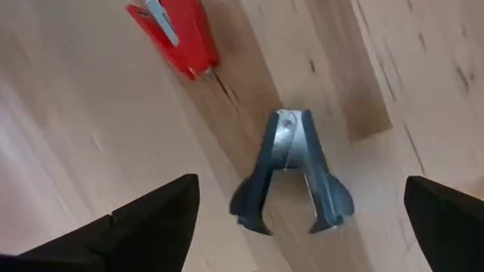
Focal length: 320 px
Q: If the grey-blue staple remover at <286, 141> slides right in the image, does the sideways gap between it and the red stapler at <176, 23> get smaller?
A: no
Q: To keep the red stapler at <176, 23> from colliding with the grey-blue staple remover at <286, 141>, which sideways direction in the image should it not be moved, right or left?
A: right
